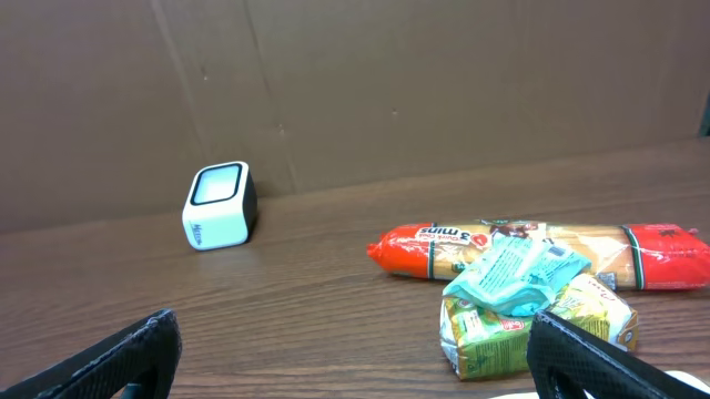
how far to the red-wrapped spaghetti packet from the fingertips
[A] 32.6 cm
[B] 68.6 cm
-> [A]
